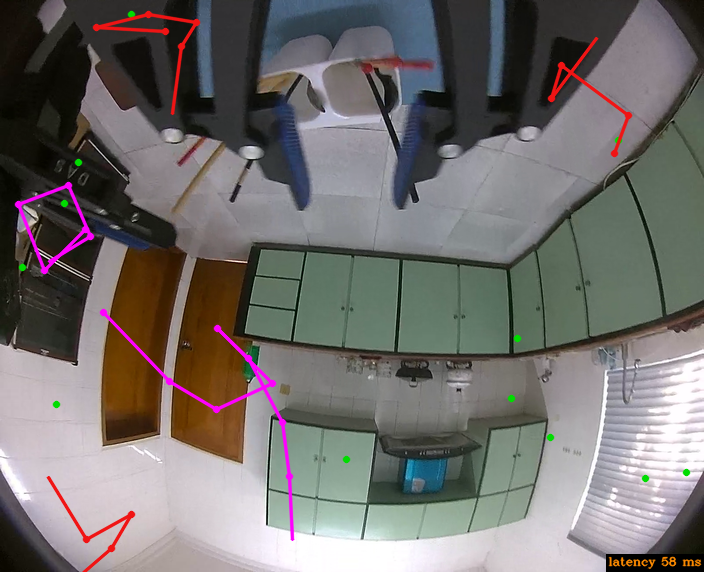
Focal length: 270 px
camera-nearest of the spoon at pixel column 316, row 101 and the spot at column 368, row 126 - The spoon at pixel column 316, row 101
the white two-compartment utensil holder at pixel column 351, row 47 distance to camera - 0.20 m
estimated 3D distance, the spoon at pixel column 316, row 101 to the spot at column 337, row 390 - 2.31 m
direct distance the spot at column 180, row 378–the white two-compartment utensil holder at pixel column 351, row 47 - 2.97 m
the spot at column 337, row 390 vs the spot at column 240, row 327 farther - The spot at column 337, row 390
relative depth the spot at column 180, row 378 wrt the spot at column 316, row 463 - 0.60 m
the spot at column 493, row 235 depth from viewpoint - 1.61 m
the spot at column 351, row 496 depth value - 1.49 m
